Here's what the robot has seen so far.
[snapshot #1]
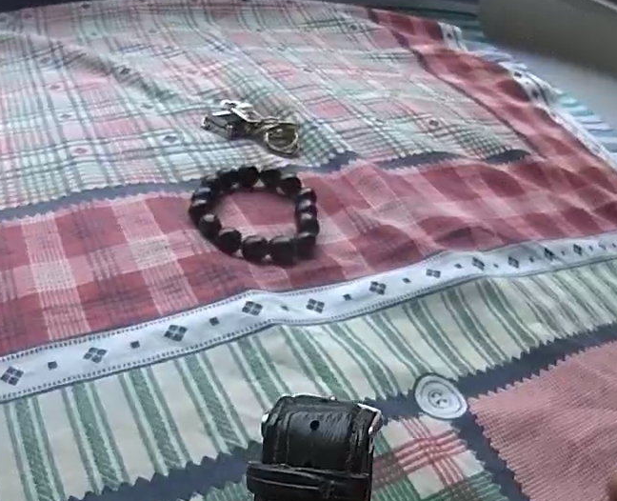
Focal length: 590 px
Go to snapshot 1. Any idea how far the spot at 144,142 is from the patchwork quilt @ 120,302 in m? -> 0.134 metres
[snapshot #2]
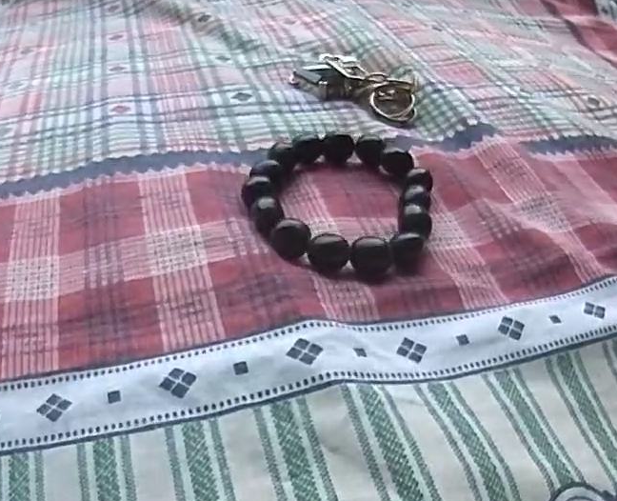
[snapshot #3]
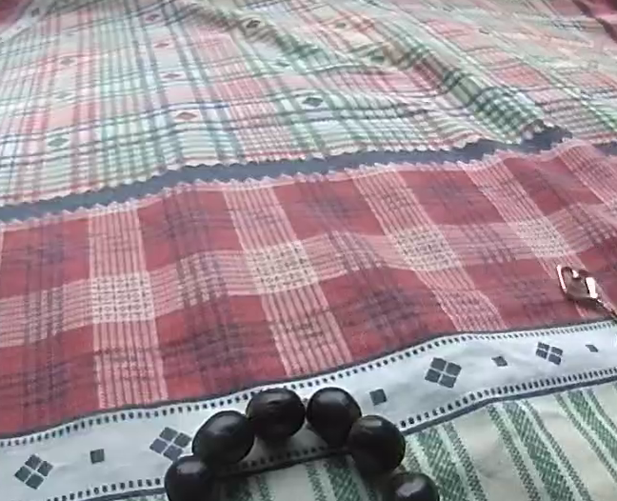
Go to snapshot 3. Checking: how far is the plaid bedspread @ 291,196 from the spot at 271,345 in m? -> 0.064 metres
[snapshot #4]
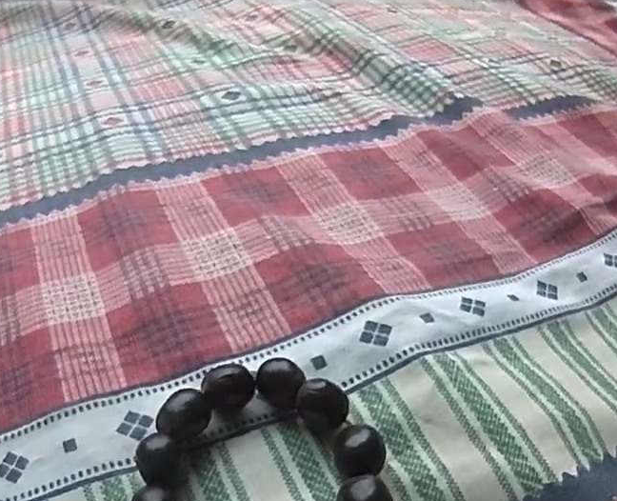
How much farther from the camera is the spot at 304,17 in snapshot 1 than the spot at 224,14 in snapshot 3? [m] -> 0.257 metres
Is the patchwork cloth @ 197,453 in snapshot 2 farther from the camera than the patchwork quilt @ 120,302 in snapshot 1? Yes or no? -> no
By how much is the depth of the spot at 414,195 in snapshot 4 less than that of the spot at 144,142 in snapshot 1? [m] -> 0.125 metres
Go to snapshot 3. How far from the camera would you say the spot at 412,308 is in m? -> 0.155 metres
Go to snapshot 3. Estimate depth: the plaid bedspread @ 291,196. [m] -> 0.194 metres
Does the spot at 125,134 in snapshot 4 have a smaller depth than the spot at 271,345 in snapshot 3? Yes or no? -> no
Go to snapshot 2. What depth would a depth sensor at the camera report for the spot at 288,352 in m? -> 0.150 metres
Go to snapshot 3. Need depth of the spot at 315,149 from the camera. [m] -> 0.220 metres
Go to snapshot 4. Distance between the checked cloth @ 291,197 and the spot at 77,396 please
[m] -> 0.100 metres
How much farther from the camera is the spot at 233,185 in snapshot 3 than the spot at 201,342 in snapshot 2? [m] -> 0.045 metres
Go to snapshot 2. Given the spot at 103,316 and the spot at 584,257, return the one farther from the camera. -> the spot at 584,257
